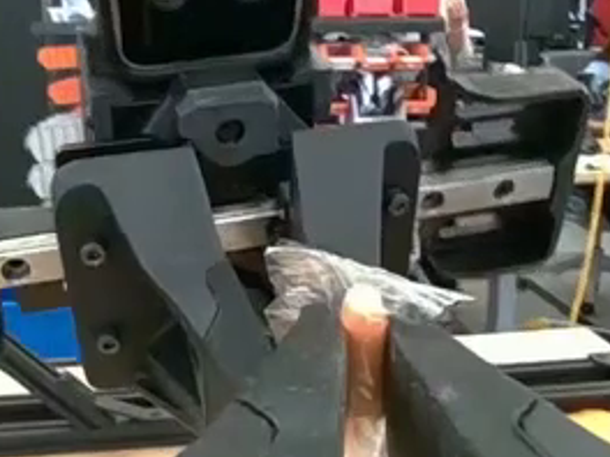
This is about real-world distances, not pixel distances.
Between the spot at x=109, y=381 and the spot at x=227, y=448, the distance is 11.3 centimeters.
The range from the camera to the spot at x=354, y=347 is 9.9 centimeters.
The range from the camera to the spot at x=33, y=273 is 16.5 centimeters.
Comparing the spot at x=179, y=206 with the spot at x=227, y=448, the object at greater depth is the spot at x=179, y=206.
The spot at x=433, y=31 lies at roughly 220.8 centimeters from the camera.
